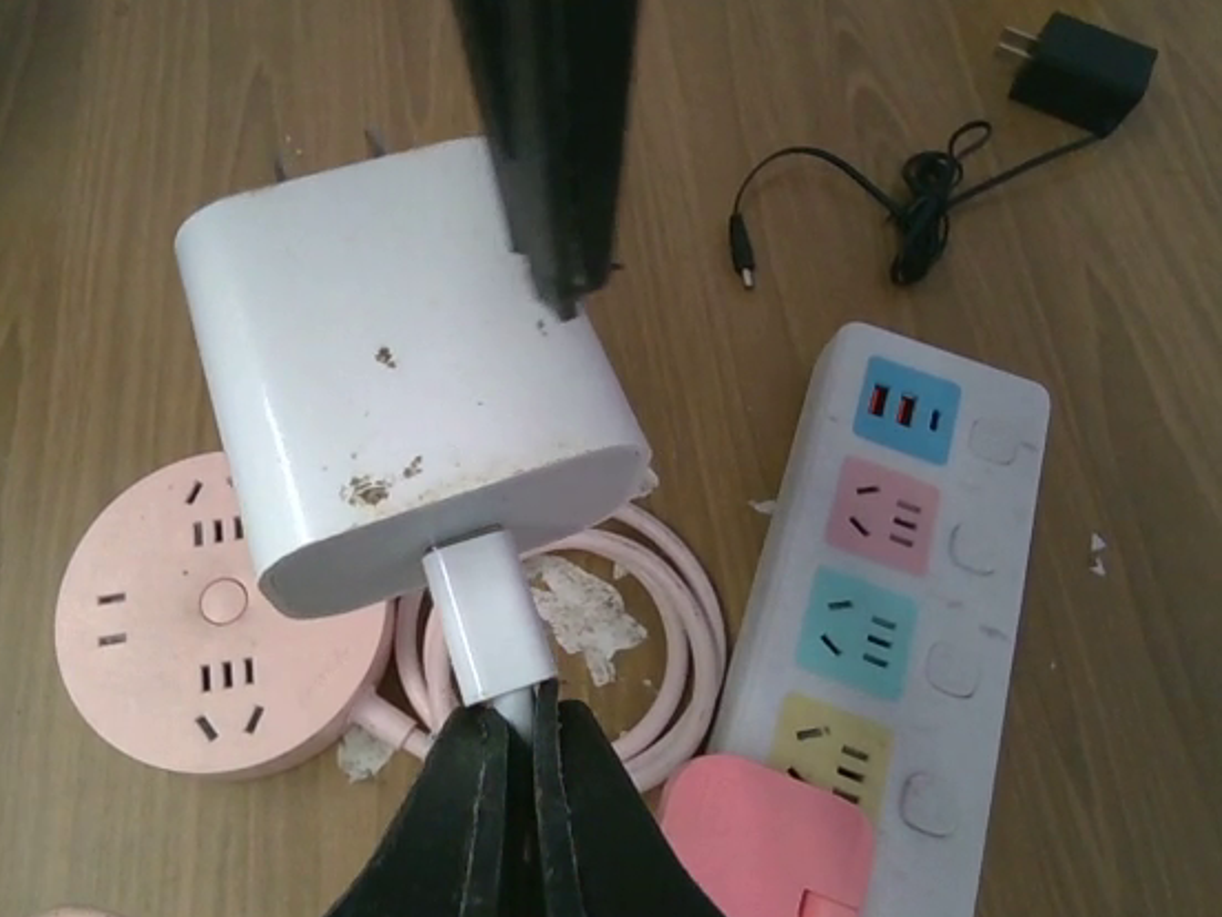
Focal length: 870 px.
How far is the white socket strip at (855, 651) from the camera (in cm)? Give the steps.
Real size: about 8.2 cm
Edges: (742, 634), (1007, 675)
Apparent size = sqrt((1007 - 742)^2 + (675 - 634)^2) = 268 px
Distance from the camera = focal length * real size / apparent size = 870 * 8.2 / 268 = 26.6 cm
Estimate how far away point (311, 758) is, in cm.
27.4
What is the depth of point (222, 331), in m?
0.088
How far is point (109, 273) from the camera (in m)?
0.342
